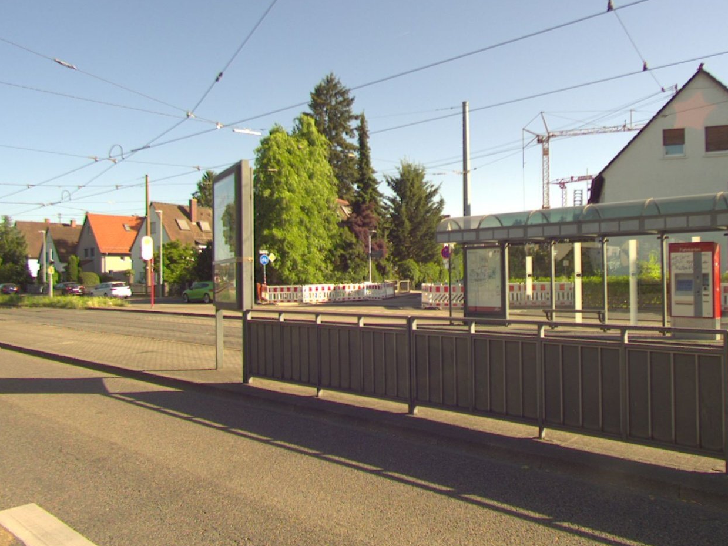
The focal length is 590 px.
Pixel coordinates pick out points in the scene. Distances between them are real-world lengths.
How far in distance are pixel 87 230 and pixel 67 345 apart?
7037 cm

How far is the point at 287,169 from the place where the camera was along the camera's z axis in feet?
128

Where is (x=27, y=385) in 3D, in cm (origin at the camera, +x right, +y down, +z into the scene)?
(-485, 158, 886)

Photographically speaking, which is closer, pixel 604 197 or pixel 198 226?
pixel 604 197

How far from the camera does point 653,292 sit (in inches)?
886

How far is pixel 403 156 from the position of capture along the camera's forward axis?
58.8 m

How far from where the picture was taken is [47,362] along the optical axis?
11.3 metres

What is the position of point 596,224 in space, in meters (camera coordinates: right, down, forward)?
(5.13, -1.03, 12.58)

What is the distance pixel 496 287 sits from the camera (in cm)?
1588

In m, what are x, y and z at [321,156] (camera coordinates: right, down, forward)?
(-3.04, -8.41, 43.40)

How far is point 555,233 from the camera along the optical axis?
1328 cm

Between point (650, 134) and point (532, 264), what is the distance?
60.6 ft

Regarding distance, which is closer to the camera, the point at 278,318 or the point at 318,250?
the point at 278,318

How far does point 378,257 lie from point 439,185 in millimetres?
18445

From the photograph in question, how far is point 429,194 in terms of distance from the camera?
5882 cm

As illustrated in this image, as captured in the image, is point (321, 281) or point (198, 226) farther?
point (198, 226)

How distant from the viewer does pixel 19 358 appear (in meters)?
12.1

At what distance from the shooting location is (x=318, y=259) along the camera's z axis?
41.3 meters

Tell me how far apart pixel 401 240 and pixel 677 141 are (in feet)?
103

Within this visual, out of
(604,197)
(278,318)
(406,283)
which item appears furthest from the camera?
(406,283)

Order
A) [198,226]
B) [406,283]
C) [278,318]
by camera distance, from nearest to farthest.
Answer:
[278,318], [406,283], [198,226]

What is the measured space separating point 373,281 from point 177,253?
21481mm

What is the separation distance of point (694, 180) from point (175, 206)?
184 feet
